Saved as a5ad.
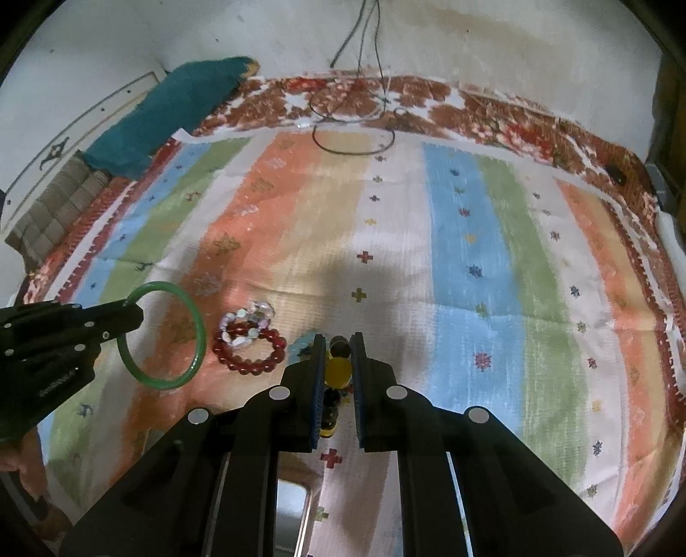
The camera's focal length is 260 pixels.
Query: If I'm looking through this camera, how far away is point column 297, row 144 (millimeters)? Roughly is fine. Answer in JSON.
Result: {"answer_mm": 485}
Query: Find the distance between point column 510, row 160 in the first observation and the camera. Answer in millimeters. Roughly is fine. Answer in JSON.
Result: {"answer_mm": 473}
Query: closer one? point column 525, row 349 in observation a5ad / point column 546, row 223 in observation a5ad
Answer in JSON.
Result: {"answer": "point column 525, row 349 in observation a5ad"}
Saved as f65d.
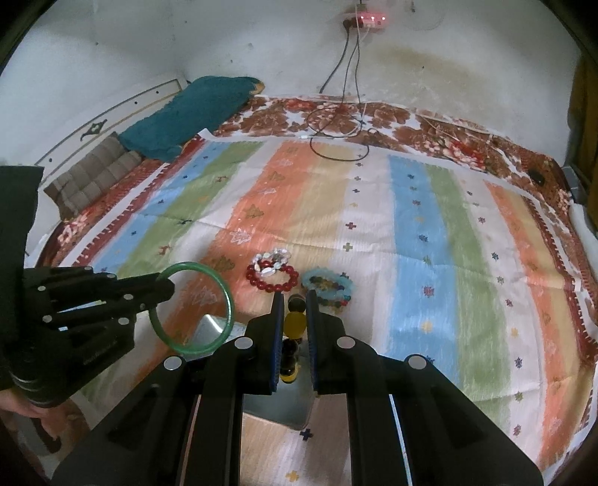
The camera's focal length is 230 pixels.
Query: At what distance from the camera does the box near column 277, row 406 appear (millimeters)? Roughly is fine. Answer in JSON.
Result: {"answer_mm": 219}
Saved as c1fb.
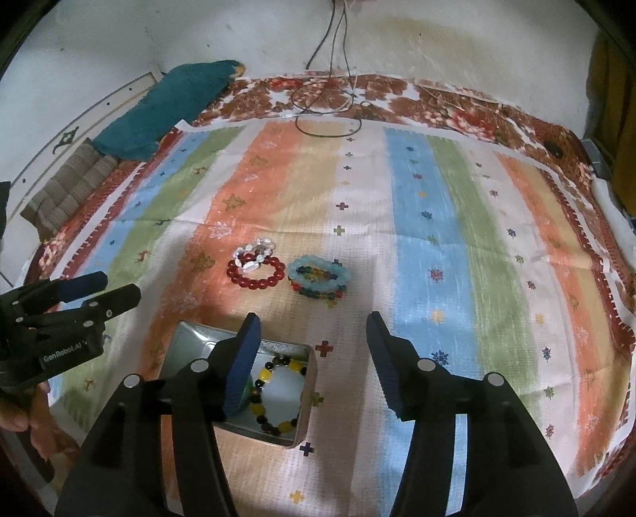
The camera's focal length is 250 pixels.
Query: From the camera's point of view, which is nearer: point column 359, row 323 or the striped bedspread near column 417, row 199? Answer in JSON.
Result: {"answer": "point column 359, row 323"}
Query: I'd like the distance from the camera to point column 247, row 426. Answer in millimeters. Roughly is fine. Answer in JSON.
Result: {"answer_mm": 208}
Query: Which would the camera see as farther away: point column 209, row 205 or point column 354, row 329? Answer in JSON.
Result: {"answer": "point column 209, row 205"}
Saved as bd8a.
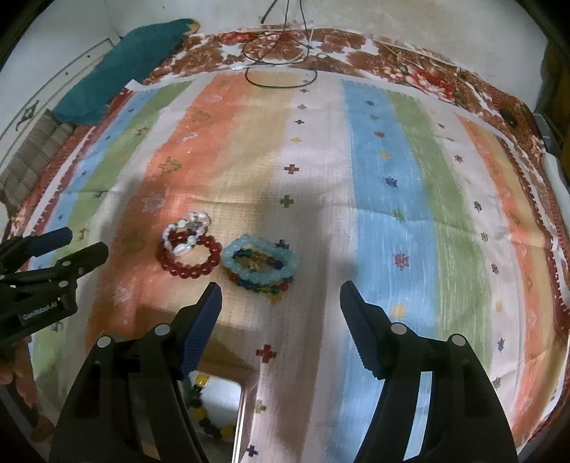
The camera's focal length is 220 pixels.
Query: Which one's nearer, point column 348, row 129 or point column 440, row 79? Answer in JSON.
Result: {"answer": "point column 348, row 129"}
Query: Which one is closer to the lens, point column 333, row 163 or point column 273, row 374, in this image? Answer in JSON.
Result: {"answer": "point column 273, row 374"}
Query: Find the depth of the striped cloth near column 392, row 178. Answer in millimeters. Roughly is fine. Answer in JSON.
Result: {"answer_mm": 280}
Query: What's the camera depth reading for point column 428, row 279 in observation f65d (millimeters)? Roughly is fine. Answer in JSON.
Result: {"answer_mm": 323}
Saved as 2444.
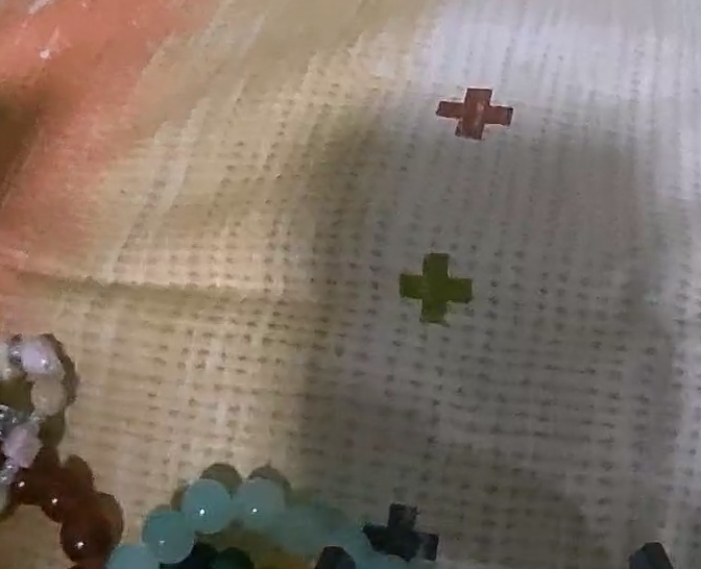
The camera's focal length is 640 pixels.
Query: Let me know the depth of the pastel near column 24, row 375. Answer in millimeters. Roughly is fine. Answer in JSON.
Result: {"answer_mm": 158}
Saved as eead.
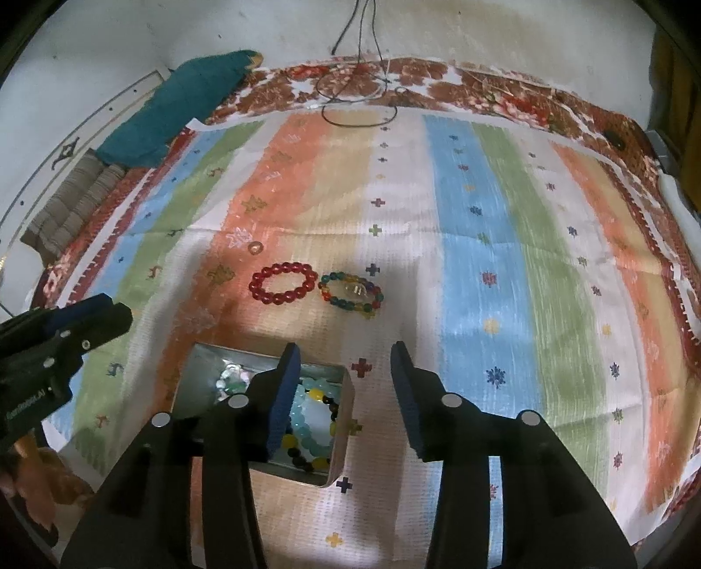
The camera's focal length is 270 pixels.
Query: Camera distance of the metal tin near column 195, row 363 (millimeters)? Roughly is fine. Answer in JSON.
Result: {"answer_mm": 206}
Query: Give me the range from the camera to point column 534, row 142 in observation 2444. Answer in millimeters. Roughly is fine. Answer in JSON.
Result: {"answer_mm": 161}
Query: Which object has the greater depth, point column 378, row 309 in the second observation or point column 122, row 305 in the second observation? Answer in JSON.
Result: {"answer": "point column 378, row 309 in the second observation"}
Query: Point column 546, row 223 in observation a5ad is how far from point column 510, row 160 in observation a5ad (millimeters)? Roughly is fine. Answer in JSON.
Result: {"answer_mm": 212}
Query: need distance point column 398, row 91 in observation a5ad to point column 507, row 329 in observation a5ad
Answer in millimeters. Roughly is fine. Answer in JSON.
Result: {"answer_mm": 701}
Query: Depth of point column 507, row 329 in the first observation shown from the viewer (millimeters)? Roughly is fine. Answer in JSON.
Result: {"answer_mm": 253}
